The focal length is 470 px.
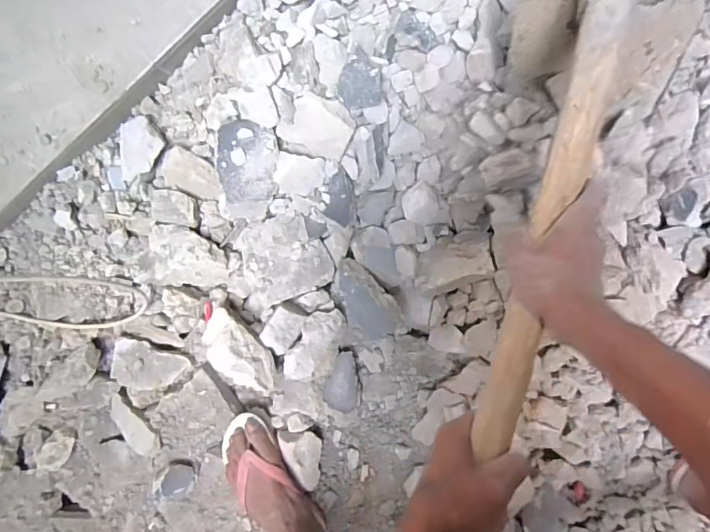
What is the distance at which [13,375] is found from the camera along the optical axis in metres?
0.80

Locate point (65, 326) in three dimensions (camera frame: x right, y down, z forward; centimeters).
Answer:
(-48.8, 10.2, 77.8)

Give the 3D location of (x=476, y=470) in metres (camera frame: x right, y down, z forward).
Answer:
(0.096, 0.162, 0.379)

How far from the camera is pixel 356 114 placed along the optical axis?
71.3cm

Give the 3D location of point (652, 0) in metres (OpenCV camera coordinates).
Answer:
(0.295, -0.265, 0.482)

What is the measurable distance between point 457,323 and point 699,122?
0.43m

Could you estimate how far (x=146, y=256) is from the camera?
745 mm

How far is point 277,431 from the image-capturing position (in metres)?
0.80

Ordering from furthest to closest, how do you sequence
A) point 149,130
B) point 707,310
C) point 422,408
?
point 422,408 → point 149,130 → point 707,310

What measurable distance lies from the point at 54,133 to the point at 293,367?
505 millimetres

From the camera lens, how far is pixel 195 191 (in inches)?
29.52

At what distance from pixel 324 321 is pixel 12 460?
0.65 m

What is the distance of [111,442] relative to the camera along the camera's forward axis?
827mm

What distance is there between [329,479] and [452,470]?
490 mm

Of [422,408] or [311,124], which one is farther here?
[422,408]

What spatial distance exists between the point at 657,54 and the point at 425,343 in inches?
19.34

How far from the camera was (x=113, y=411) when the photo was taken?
0.82 metres

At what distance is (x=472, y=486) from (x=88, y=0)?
777 millimetres

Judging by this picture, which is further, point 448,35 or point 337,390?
point 337,390

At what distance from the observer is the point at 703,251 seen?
66.0 cm

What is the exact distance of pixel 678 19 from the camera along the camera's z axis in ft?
1.60

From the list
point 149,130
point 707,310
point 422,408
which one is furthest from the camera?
point 422,408
